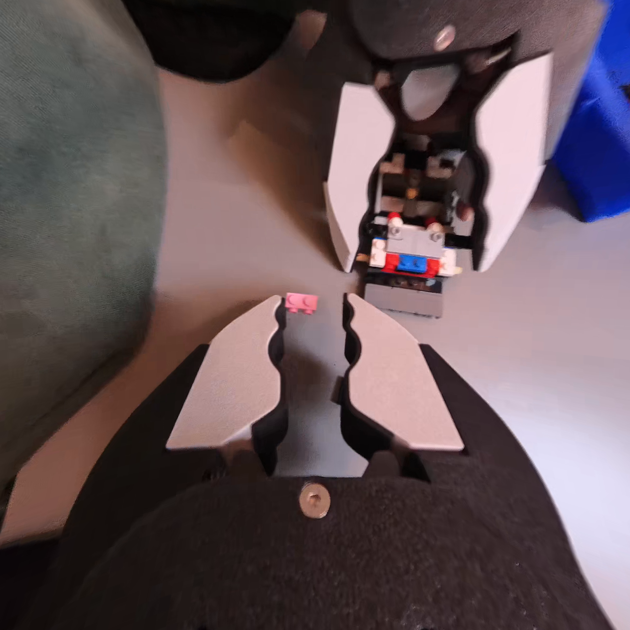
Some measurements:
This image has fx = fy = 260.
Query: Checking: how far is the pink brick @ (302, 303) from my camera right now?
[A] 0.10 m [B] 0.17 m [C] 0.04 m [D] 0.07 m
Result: B
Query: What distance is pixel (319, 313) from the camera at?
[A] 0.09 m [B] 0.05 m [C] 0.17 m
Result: C
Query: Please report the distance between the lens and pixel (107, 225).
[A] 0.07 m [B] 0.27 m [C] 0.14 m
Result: C
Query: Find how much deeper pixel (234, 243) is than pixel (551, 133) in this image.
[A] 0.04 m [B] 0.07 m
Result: B
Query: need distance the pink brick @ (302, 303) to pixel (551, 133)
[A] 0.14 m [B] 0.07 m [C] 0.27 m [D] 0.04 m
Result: A
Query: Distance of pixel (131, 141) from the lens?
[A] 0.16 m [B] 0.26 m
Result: A
